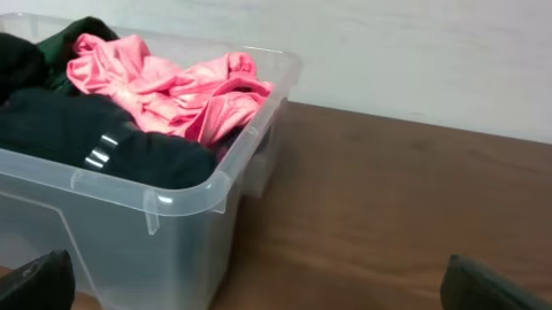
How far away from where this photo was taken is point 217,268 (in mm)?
285

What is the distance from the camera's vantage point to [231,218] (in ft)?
0.932

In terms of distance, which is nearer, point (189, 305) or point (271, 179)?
point (189, 305)

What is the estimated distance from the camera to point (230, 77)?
354mm

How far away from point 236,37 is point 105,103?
1.161 feet

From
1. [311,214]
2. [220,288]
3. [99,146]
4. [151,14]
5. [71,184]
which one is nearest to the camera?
[71,184]

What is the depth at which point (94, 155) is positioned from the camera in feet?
0.799

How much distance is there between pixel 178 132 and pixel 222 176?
10.3 centimetres

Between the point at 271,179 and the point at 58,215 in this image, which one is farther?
the point at 271,179

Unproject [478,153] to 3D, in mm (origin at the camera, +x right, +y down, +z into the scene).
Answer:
(287, -3, 540)

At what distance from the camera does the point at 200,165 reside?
0.247 metres

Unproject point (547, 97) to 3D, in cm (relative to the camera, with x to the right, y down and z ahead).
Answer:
(39.4, -8.5, 55.6)

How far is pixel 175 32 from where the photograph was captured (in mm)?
620

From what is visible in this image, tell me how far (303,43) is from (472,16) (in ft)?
0.780

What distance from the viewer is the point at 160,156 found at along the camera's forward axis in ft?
0.817

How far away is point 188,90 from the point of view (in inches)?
12.82

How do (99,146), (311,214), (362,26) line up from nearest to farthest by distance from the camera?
(99,146), (311,214), (362,26)

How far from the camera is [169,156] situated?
25.0 cm

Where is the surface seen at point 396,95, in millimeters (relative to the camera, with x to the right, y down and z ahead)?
(189, -94, 596)

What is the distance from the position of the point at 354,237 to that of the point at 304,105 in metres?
0.315

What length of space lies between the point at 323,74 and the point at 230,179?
0.437 m

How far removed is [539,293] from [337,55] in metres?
0.395

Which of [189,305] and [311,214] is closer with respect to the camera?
[189,305]
